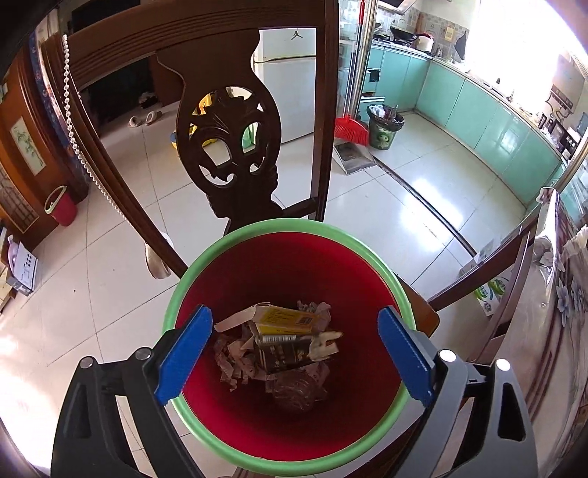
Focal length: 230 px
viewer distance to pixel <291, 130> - 54.5 inches
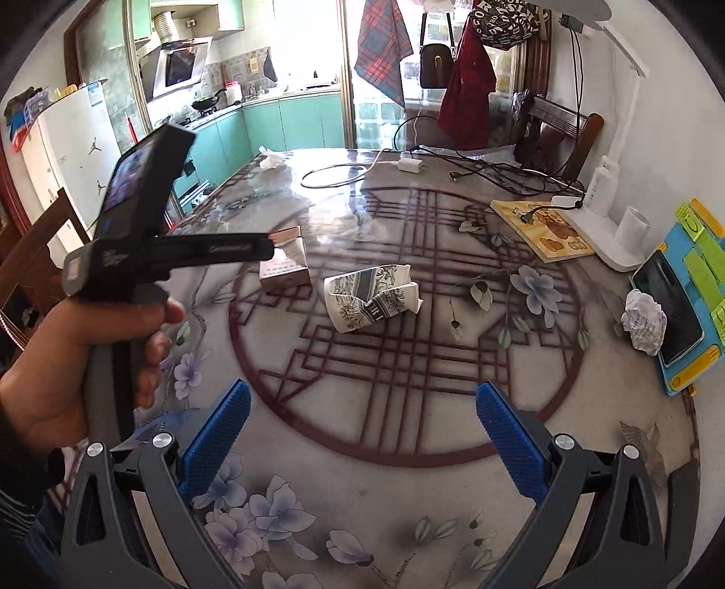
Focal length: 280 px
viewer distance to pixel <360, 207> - 16.3 inches
